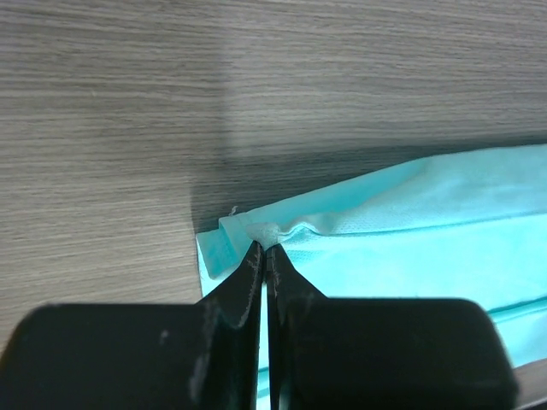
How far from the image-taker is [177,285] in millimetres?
208

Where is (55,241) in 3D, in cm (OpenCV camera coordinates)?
(-11.4, 1.8, 17.2)

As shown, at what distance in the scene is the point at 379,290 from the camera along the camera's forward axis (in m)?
0.243

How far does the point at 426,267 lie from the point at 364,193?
0.099 m

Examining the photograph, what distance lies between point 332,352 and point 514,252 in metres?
0.324

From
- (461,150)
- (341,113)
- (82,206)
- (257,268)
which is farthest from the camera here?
(461,150)

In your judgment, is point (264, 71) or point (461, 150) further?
point (461, 150)

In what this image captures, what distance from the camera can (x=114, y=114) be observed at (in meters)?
0.154

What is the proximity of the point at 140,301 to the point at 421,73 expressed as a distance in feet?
0.708

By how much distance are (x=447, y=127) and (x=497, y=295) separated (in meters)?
0.192

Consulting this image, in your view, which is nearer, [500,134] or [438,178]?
[438,178]

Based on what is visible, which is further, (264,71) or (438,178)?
(438,178)

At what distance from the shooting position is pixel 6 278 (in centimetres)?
17.3

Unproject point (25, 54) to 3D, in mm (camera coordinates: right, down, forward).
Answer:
(-101, -62, 135)

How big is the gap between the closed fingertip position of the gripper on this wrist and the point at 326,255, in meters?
0.067

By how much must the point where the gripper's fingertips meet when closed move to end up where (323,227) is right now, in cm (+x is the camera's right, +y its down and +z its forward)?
(2.9, -0.8, 2.4)

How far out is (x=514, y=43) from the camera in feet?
0.667

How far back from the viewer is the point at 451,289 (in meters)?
0.277

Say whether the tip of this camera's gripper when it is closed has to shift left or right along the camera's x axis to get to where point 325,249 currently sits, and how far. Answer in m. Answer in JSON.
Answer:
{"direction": "right", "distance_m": 0.033}

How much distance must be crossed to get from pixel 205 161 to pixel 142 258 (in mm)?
68

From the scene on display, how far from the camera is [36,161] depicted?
6.03 inches

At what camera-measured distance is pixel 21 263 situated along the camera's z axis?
172 mm

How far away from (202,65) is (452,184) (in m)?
0.159

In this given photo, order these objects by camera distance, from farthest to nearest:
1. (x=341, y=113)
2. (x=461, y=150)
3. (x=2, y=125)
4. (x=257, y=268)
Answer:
(x=461, y=150) → (x=341, y=113) → (x=2, y=125) → (x=257, y=268)

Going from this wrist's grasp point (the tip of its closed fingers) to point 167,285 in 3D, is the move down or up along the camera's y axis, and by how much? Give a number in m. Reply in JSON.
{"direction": "down", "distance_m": 0.030}

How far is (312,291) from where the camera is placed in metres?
0.089

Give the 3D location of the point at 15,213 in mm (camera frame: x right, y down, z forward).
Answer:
(-125, 3, 160)
